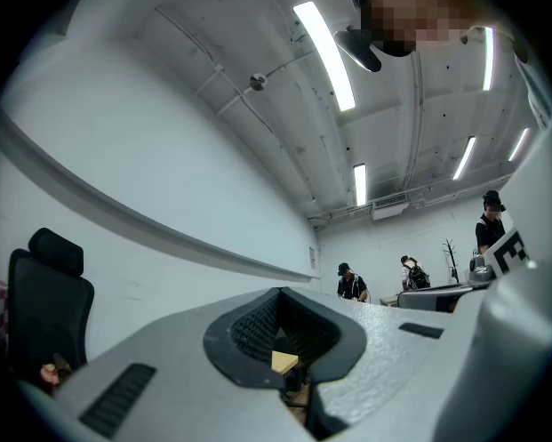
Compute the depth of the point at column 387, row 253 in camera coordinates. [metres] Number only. 3.08
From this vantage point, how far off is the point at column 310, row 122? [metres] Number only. 1.80
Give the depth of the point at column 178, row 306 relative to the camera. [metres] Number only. 0.79
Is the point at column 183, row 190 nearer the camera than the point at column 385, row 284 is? Yes.
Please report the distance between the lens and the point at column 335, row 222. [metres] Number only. 4.25
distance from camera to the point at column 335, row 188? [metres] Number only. 3.08
